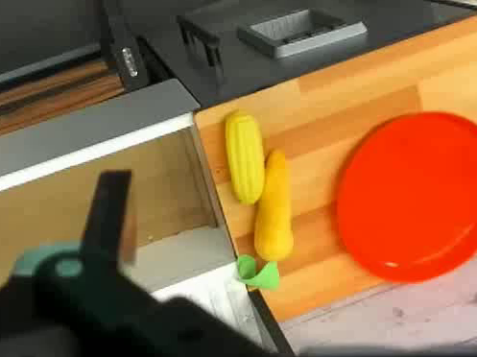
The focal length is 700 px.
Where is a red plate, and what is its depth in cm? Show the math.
Pixel: (419, 190)
Opposite edges: (420, 113), (420, 280)
Size in pixels = 280 − 113 = 167 px
Real size ≈ 17.6 cm
Depth = focal length × real size ÷ size in pixels = 700 × 17.6 ÷ 167 = 73.8 cm
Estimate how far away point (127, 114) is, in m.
0.81
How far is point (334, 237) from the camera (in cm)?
73.0
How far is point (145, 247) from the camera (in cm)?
80.6
